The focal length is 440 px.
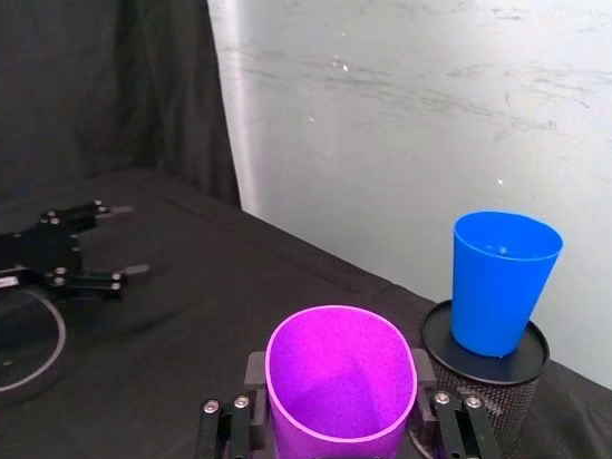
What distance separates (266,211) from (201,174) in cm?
20.5

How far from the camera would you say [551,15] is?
0.563 metres

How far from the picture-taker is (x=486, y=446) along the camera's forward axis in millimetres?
122

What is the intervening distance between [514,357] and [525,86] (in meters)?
0.469

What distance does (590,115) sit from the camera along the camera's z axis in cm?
57.4

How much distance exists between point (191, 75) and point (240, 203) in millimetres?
325

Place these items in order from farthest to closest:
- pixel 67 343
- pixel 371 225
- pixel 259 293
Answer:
pixel 371 225 → pixel 259 293 → pixel 67 343

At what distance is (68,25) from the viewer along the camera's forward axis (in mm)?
753

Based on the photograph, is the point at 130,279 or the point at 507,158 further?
the point at 507,158

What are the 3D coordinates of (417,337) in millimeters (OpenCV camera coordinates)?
(112, 108, 442)

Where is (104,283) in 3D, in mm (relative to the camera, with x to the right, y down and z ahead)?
(-169, 45, 366)

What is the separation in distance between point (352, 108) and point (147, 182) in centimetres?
41.2

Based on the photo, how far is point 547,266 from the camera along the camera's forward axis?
24.8 centimetres

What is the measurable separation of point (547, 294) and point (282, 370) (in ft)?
2.225

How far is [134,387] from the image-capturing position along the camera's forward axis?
0.389 m

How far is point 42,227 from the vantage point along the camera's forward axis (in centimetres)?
38.6

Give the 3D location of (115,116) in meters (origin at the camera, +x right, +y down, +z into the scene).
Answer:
(-0.378, -0.225, 0.864)

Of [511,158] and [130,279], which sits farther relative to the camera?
[511,158]

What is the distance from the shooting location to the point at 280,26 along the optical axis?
2.930 ft

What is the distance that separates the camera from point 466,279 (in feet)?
0.887

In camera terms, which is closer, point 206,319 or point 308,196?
point 206,319

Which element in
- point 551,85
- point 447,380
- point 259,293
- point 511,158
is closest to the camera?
point 447,380

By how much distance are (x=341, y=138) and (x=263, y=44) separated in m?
0.279
